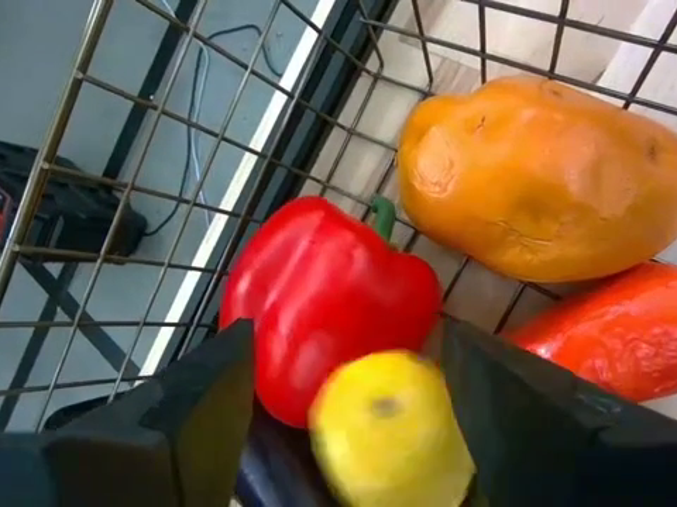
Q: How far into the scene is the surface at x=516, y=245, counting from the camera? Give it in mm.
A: 146 millimetres
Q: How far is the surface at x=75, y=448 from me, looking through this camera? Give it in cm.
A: 3.7 centimetres
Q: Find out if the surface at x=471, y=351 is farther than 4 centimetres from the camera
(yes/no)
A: yes
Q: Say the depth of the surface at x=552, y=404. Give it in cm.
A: 6.8 centimetres
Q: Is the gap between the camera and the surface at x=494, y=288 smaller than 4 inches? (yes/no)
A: no
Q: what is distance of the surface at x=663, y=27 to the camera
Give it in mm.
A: 180 millimetres
